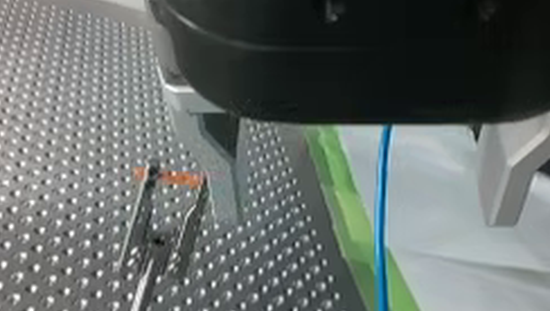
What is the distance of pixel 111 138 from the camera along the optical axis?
628mm

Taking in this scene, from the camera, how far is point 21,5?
2.671 ft

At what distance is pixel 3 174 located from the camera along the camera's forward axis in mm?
539

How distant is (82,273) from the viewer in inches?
18.54

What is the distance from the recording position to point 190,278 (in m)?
0.50

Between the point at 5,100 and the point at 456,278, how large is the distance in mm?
436

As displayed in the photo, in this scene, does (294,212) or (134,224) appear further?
(294,212)

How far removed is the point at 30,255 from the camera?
18.58 inches

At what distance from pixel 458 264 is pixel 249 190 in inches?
8.19

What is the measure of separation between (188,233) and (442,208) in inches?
18.35

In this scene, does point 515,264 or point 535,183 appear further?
point 535,183

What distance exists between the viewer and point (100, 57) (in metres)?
0.76

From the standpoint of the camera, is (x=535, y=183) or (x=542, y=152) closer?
(x=542, y=152)

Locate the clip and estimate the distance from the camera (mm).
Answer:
(170, 179), 309 mm

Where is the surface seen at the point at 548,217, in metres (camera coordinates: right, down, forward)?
(0.328, 0.074, 0.803)

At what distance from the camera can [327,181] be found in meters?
0.69

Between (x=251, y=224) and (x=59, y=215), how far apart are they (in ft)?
0.50

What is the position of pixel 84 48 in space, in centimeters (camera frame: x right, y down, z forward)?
(-20.8, -11.7, 76.9)

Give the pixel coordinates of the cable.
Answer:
(384, 255)
